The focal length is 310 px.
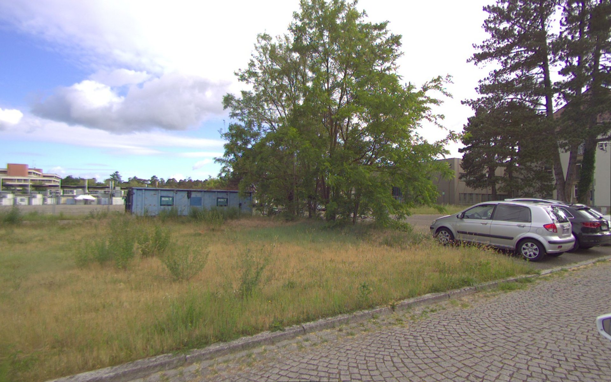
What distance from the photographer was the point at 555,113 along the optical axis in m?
21.1

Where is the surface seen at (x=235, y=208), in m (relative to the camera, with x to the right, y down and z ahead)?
(-3.70, 0.76, 16.04)

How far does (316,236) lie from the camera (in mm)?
10170

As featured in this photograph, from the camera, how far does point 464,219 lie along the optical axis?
961 cm

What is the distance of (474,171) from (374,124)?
4886 centimetres

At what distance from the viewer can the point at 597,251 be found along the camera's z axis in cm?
948

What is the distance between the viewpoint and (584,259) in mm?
8459

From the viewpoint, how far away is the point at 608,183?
43.4 metres

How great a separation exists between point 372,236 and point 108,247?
7486mm

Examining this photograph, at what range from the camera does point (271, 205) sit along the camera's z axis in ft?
57.3

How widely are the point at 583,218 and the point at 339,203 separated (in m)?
7.73

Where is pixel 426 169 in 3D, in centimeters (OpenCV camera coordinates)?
(423, -82, 1121)

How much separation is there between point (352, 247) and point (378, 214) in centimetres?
173

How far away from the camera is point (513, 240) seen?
8.60 metres

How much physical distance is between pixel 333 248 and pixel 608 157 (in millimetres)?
53966

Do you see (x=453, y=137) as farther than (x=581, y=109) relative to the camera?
No

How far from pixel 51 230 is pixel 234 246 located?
7.95 meters

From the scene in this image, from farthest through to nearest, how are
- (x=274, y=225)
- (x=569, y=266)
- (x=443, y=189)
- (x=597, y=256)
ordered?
(x=443, y=189) → (x=274, y=225) → (x=597, y=256) → (x=569, y=266)

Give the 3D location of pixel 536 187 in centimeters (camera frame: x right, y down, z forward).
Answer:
(3310, -78, 4535)

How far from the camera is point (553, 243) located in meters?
7.97

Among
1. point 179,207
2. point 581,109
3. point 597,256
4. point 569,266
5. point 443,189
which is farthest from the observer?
point 443,189

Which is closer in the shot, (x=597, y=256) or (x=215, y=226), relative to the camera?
(x=597, y=256)
